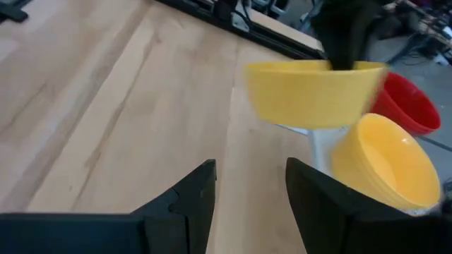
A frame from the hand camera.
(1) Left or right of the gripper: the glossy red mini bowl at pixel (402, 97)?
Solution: right
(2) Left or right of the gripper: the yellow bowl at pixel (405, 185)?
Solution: right
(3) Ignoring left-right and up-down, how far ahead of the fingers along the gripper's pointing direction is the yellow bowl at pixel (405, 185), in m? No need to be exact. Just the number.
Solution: 0.13
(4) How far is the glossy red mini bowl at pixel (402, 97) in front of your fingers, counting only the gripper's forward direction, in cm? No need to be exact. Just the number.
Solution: 30
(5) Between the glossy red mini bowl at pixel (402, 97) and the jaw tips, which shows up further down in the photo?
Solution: the jaw tips
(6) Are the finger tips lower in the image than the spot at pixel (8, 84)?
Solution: yes
